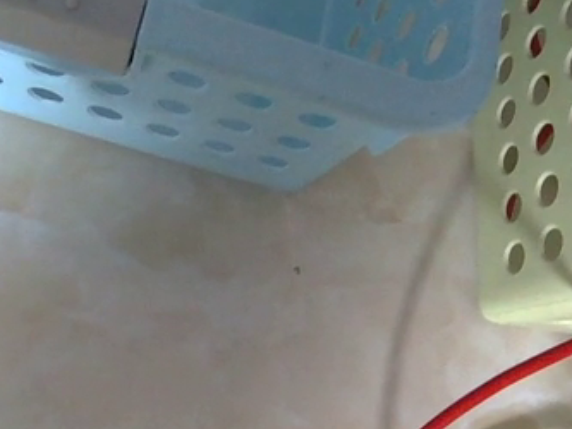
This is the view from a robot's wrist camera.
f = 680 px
estimated depth of the surface at (184, 350) (centimeters): 17.7
distance from camera to the surface at (316, 287) (centimeters): 19.5
the surface at (158, 311) observed depth (centimeters): 17.8
